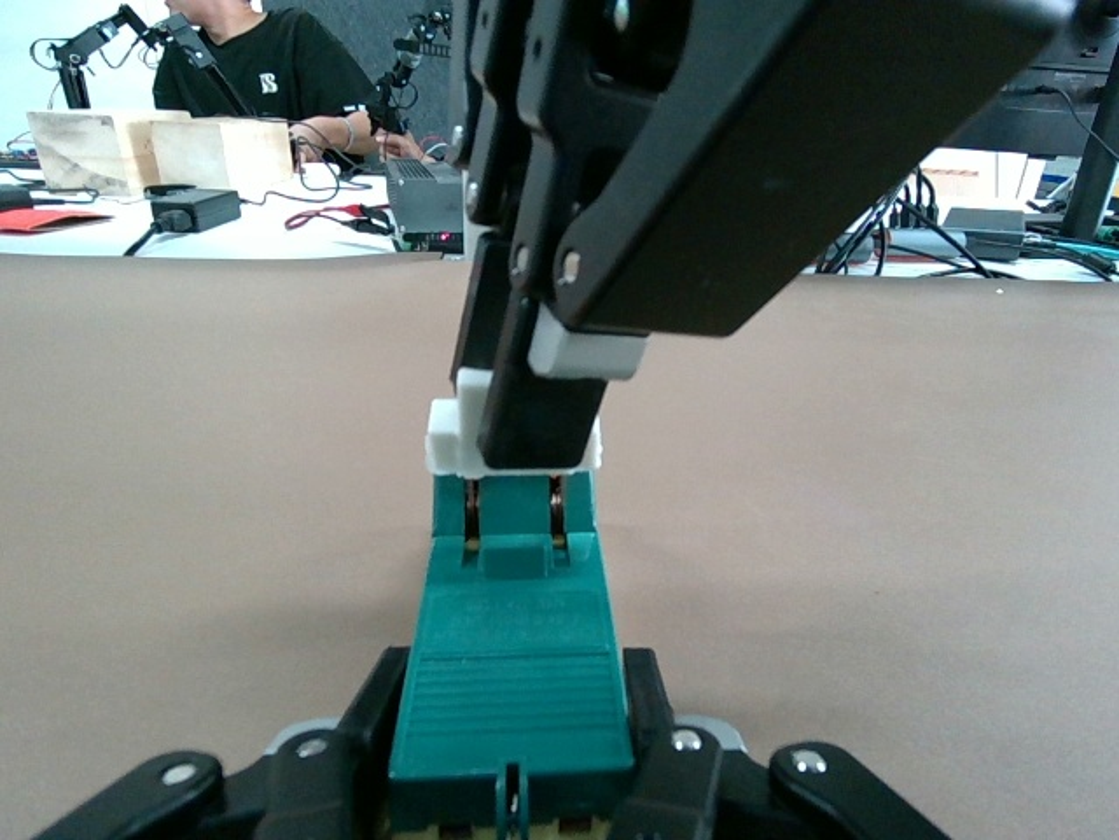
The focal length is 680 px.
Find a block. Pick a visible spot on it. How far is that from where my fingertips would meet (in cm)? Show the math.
Where the fingertips would meet: at (522, 684), depth ≈ 16.4 cm
Block: at (212, 153), depth ≈ 89.9 cm
Ahead = object depth - fingertip depth = 89.9 - 16.4 = 73.5 cm
Right of the fingertips ≈ -46.1 cm
Down from the fingertips ≈ -42.9 cm
Straight-line distance = sqrt(ahead^2 + right^2 + down^2) = sqrt(73.5^2 + (-46.1)^2 + (-42.9)^2) = 96.8 cm
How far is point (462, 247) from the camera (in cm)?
61.0
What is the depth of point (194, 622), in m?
0.182
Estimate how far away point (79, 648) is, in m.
0.172
